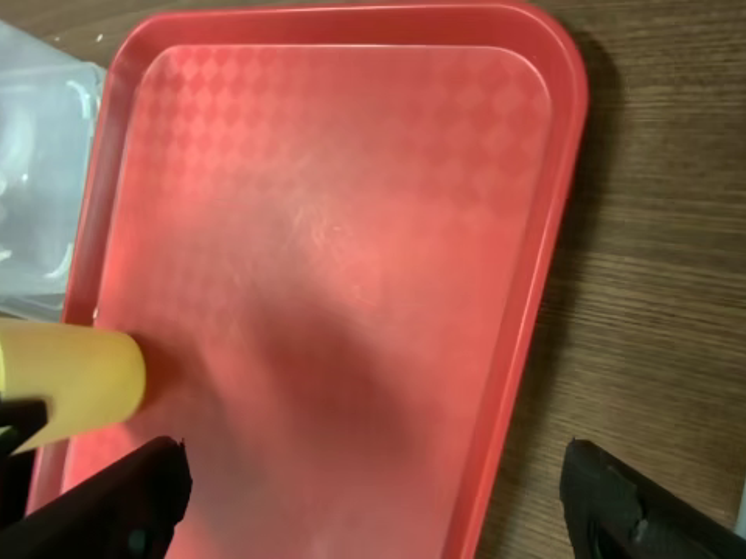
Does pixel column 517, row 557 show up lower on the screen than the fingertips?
Yes.
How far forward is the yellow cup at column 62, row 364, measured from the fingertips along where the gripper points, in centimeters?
Estimated 15.2 cm.
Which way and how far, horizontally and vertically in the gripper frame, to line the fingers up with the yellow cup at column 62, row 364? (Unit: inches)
Shift 6.6 in to the left and 3.2 in down.
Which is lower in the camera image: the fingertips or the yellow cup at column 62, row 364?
The fingertips are lower in the camera image.
